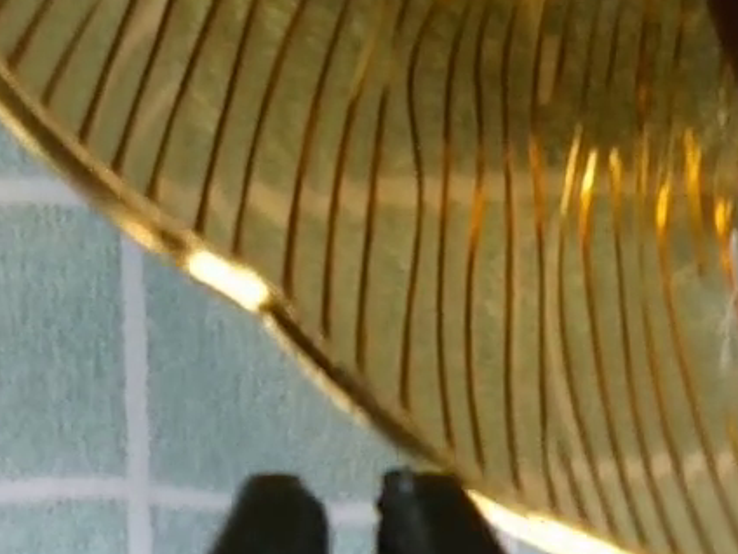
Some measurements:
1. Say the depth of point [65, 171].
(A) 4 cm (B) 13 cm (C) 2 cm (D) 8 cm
(B)
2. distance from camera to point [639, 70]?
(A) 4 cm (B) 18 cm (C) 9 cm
(B)
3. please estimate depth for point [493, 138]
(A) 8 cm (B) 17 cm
(B)
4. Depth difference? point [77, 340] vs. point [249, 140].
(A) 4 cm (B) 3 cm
(B)
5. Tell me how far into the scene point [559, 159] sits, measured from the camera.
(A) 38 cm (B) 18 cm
(B)
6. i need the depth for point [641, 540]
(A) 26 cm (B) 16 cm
(B)
